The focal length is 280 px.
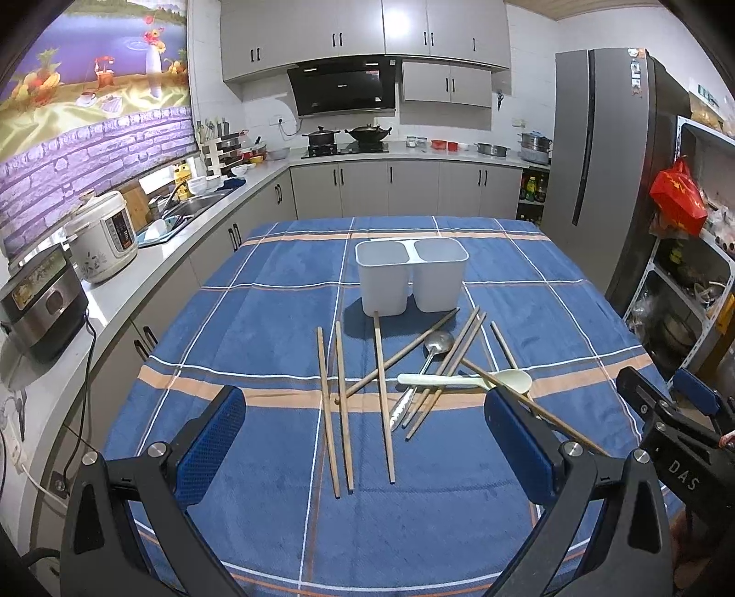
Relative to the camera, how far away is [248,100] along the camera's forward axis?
2055 millimetres

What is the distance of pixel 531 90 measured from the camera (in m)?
1.871

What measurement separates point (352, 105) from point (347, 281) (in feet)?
7.690

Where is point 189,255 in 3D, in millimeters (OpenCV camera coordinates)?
(-638, -184, 869)

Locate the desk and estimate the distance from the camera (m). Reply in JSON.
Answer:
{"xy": [257, 331], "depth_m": 0.406}

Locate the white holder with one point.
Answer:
(410, 280)

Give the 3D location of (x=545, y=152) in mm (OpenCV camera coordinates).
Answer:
(1638, -1403, 1912)

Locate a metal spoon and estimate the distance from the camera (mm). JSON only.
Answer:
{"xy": [438, 342], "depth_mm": 363}

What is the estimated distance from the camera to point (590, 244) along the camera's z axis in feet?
4.265

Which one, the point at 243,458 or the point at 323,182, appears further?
the point at 323,182

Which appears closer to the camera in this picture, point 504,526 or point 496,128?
point 504,526

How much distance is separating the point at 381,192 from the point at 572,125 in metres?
1.604

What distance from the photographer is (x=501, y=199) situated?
2.152 metres

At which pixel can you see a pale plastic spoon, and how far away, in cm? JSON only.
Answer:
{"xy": [464, 380], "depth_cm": 31.1}

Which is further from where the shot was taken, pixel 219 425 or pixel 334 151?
pixel 334 151

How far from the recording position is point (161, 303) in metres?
0.714

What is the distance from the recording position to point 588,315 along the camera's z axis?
390 mm

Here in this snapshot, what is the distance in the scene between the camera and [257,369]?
13.64 inches

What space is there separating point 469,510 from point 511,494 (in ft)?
0.152

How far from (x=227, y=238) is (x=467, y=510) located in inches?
51.04

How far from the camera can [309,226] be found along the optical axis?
718 millimetres
